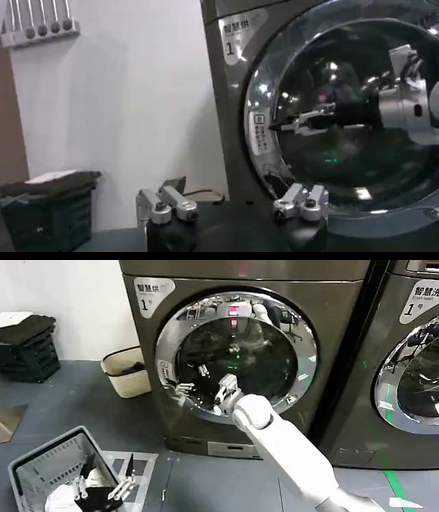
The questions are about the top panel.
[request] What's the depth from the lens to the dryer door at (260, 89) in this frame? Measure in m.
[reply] roughly 0.524 m
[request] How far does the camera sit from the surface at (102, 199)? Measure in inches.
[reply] roughly 62.8 in
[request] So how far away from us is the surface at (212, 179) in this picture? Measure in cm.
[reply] roughly 139.5 cm
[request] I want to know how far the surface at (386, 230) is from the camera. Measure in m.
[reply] roughly 0.497 m
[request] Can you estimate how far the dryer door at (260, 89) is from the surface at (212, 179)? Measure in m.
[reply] roughly 0.974 m
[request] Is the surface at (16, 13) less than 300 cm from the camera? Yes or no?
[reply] yes
